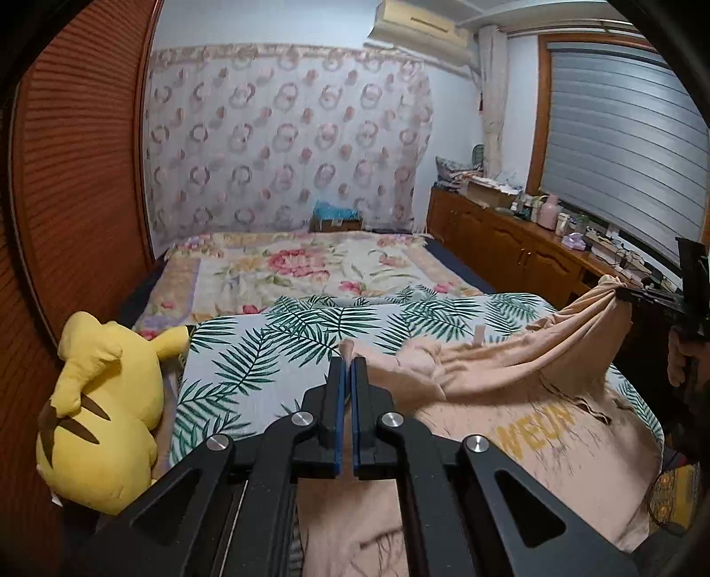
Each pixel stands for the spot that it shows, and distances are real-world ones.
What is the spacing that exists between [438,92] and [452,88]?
17.4 centimetres

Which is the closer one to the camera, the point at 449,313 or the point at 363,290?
the point at 449,313

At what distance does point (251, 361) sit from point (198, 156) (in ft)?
6.127

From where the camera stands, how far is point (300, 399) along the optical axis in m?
0.256

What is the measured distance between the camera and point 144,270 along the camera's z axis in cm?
90.7

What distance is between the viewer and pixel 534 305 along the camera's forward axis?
47.1 cm

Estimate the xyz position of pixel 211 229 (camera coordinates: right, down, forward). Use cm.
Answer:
(-101.3, -51.9, 180.9)

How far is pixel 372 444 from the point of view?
7.0 cm

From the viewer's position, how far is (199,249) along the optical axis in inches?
43.86

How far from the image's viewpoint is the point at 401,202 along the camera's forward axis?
84.33 inches

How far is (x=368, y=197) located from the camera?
6.773 feet

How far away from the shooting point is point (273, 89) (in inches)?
56.60

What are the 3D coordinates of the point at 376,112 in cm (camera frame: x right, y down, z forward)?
(21.1, -141.1, 171.5)

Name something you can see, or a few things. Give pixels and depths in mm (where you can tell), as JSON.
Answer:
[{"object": "yellow plush toy", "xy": [102, 413]}, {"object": "palm-leaf sheet", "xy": [266, 355], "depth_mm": 302}, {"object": "peach T-shirt", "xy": [524, 400]}]

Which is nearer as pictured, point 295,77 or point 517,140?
point 295,77

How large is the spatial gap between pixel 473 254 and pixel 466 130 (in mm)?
1204

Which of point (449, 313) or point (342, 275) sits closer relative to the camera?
point (449, 313)

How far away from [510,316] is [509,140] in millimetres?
2086
